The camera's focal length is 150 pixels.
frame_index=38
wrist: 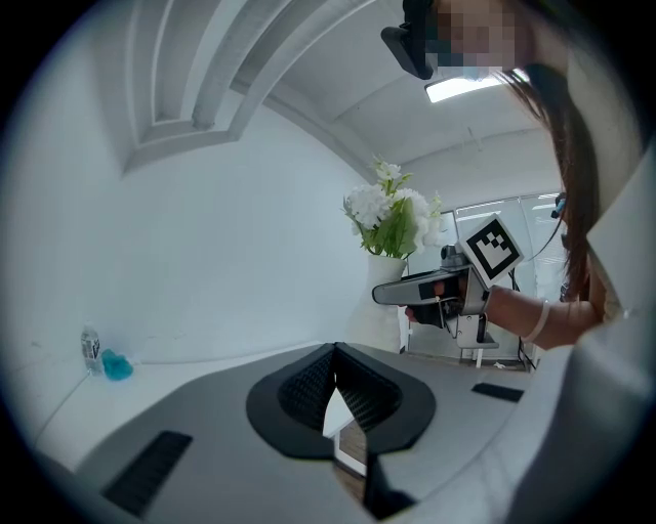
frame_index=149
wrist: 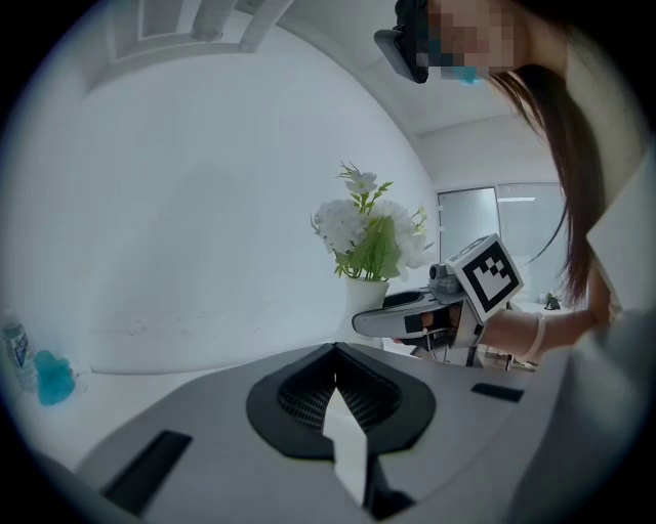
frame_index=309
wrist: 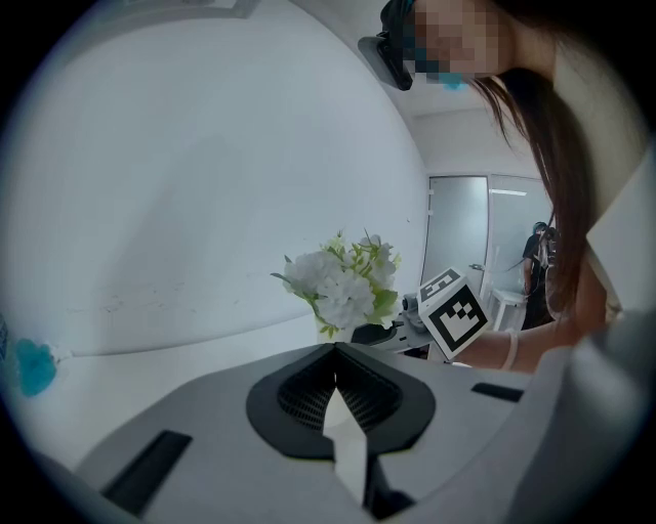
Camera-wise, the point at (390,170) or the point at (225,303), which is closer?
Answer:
the point at (225,303)
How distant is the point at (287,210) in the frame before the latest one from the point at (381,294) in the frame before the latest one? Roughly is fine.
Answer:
0.38 m
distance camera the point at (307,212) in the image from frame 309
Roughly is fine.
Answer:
0.56 m
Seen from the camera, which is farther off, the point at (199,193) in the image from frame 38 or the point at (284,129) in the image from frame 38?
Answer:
the point at (284,129) in the image from frame 38
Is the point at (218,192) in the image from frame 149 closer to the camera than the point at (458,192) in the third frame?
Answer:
yes
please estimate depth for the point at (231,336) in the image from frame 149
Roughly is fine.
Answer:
0.36 m
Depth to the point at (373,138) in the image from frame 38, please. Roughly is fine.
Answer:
0.61 m
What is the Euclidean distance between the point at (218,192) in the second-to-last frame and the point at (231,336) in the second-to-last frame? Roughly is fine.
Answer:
0.38 m
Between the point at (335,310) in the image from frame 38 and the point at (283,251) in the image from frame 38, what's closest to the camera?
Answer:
the point at (283,251) in the image from frame 38
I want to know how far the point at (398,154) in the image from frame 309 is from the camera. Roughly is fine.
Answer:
1.08 m
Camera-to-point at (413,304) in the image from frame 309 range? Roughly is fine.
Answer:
0.20 m
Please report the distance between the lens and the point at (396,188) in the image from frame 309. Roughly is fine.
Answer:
1.09 m
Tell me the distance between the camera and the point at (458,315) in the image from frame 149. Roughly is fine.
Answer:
0.13 m
